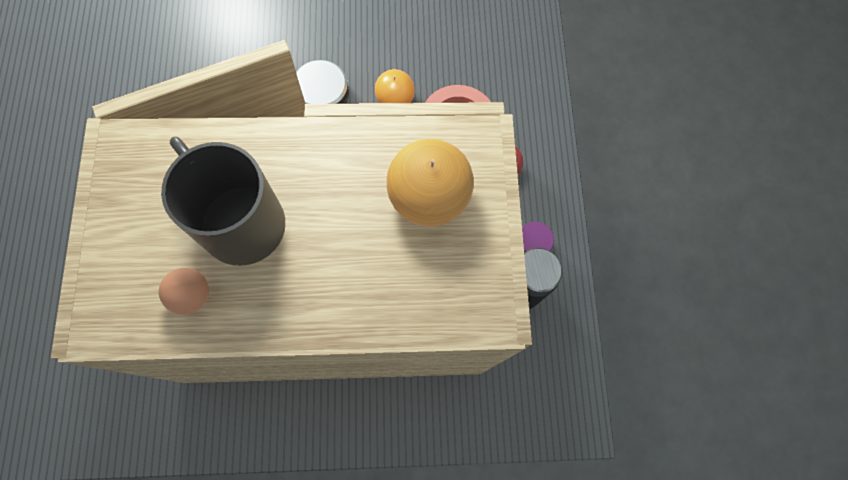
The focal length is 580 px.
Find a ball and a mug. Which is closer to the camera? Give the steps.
Ball: at (183, 291), depth ≈ 47.8 cm
Mug: at (222, 200), depth ≈ 53.8 cm
Compare the depths: 47.8 < 53.8
Answer: ball
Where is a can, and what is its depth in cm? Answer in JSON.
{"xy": [323, 83], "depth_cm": 88.9}
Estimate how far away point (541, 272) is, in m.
0.723
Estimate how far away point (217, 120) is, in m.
0.567
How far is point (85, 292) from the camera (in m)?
0.513
